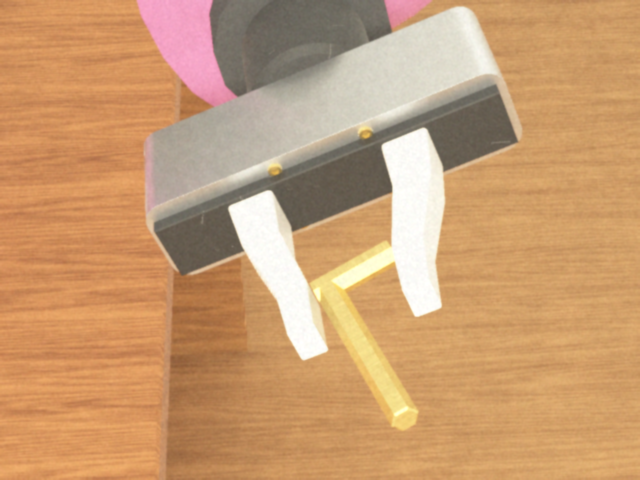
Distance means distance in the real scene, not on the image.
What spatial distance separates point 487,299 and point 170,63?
1100 millimetres

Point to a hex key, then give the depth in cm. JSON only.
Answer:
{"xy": [360, 335], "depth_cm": 40.4}

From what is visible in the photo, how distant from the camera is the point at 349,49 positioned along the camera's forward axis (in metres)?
0.502

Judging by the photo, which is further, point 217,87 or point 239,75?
point 217,87

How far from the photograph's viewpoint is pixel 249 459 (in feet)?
4.947

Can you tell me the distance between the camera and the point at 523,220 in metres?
1.770

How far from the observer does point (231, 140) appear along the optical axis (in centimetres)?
48.5

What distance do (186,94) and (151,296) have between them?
0.645 metres

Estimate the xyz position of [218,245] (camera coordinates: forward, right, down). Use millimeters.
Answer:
(479, -36, 2)

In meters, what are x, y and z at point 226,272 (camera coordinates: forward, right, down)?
(1.522, -0.105, 0.037)

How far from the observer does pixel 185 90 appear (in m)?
1.336

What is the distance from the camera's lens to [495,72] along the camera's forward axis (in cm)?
45.8

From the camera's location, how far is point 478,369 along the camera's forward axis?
1.594 meters

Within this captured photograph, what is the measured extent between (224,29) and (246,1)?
15mm

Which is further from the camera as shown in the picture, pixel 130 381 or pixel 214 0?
pixel 130 381

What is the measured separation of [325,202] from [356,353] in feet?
0.285

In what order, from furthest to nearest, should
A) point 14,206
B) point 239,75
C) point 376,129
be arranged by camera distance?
point 14,206
point 239,75
point 376,129

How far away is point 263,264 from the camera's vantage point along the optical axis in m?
0.441
